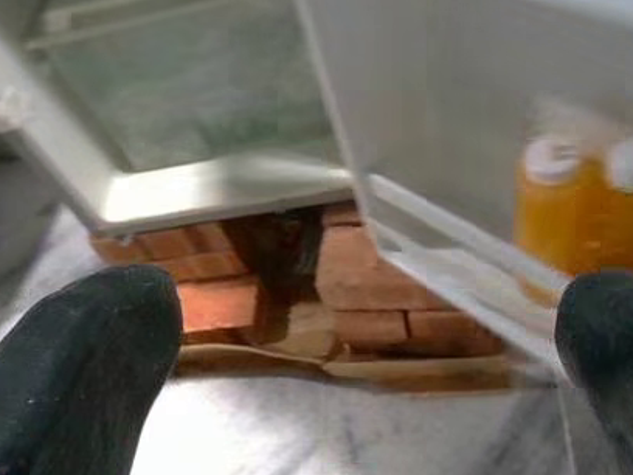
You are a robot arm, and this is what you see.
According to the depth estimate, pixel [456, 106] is 46.6 centimeters from the camera.
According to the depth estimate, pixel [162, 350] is 9.7 centimeters from the camera.
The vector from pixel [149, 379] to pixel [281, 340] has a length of 86.5 centimeters.
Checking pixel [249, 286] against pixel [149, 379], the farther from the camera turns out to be pixel [249, 286].
